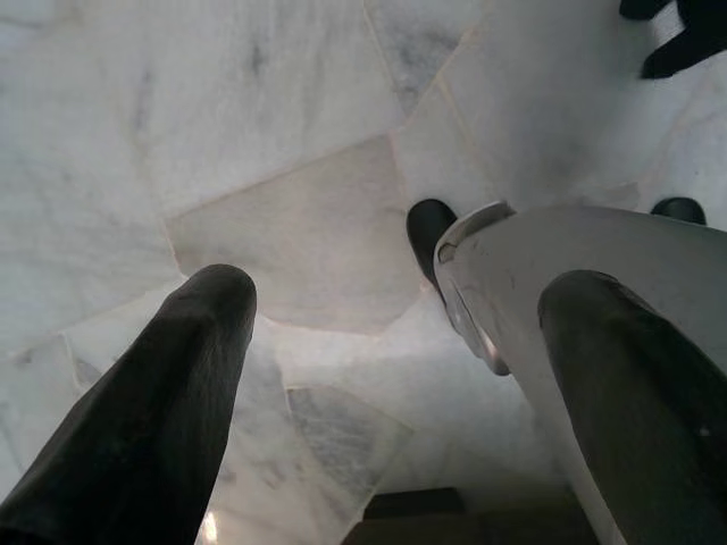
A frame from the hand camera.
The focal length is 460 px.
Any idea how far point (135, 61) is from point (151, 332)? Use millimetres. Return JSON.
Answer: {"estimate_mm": 674}
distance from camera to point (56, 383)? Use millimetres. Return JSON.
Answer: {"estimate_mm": 688}
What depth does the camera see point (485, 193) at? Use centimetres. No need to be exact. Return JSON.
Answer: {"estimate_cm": 59}
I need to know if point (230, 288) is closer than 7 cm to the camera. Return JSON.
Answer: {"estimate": false}
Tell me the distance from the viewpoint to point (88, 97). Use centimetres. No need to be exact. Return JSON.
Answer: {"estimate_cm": 62}
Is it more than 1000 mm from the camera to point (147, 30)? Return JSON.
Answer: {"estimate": false}
